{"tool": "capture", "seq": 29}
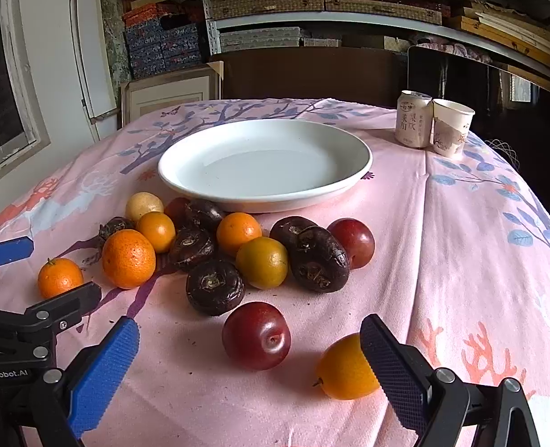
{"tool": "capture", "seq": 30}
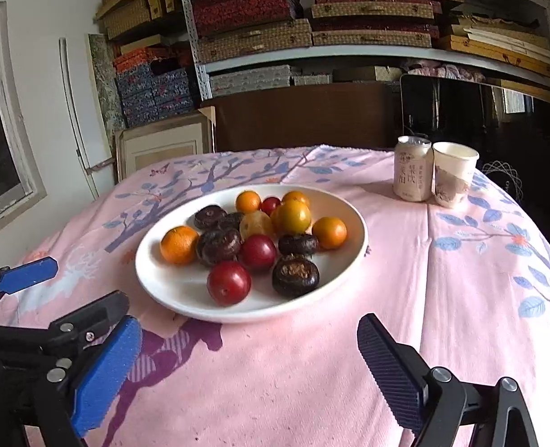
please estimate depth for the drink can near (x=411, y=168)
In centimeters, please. 37 cm
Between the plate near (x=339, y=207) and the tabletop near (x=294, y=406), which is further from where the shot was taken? the plate
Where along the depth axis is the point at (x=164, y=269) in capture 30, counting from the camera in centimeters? 29 cm
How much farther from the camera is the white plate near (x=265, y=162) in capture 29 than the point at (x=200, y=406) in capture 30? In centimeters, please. 20 cm
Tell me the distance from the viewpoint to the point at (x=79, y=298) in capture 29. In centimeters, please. 12 cm
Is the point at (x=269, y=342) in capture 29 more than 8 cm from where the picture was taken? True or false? true
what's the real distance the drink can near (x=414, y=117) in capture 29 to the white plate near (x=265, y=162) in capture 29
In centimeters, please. 26 cm
